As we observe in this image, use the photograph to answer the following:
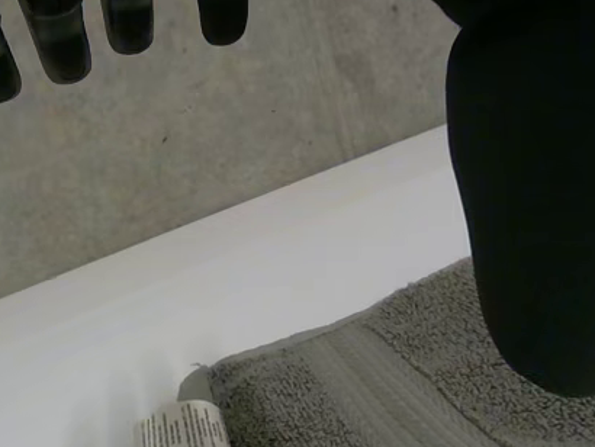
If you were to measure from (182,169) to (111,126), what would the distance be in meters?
0.091

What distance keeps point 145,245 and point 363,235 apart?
0.898 ft

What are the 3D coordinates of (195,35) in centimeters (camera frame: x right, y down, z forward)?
(-11.3, -20.5, 62.8)

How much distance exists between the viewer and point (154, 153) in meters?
0.638

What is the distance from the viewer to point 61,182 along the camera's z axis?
61.0 cm

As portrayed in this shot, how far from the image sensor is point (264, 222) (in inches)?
23.29

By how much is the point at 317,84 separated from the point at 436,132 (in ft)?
0.527

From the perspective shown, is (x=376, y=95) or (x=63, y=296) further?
(x=376, y=95)

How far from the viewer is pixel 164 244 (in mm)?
621

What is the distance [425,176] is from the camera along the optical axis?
1.888ft

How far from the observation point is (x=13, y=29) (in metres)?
0.564

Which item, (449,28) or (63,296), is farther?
(449,28)

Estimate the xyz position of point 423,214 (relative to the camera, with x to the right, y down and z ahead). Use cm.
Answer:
(10.3, -0.7, 48.4)

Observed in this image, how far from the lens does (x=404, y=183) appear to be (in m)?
0.572

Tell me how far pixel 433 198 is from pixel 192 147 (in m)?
0.284

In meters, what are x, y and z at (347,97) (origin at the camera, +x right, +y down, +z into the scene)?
(0.058, -0.150, 0.704)

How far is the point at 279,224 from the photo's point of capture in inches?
22.53

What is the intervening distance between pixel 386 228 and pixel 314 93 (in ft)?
0.876

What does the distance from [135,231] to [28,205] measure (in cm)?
12.1

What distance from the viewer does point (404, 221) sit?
1.584 feet
